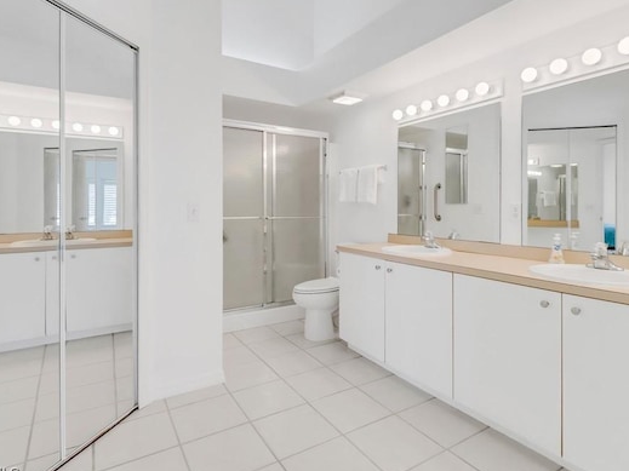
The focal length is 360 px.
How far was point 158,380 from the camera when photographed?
2.16 metres

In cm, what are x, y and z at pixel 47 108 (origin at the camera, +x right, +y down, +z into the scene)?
(-116, -56, 158)

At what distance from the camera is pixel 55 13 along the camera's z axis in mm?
1593

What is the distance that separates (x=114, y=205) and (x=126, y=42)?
35.2 inches

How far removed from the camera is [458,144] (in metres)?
2.62

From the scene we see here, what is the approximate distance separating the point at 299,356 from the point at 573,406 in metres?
1.81

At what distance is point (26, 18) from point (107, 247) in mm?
1068

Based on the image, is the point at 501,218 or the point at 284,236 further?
the point at 284,236

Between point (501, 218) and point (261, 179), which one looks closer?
point (501, 218)

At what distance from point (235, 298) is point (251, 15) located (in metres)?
2.76

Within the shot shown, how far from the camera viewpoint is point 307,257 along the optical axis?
3.85m

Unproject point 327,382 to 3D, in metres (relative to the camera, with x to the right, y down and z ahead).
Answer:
(0.09, 0.97, 2.36)

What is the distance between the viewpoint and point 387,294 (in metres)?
2.36

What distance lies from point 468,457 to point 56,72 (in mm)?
2541

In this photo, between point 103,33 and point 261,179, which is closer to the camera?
point 103,33

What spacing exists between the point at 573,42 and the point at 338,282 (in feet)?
7.44

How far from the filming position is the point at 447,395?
76.6 inches

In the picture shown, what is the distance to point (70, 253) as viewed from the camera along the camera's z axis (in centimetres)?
170

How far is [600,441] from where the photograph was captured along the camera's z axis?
1.33m

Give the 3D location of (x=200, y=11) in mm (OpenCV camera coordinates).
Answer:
(-697, -1378, 2181)

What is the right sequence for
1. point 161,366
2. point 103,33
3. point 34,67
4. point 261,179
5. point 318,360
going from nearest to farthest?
1. point 34,67
2. point 103,33
3. point 161,366
4. point 318,360
5. point 261,179

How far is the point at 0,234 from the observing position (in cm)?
145

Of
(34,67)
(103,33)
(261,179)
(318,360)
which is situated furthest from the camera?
(261,179)
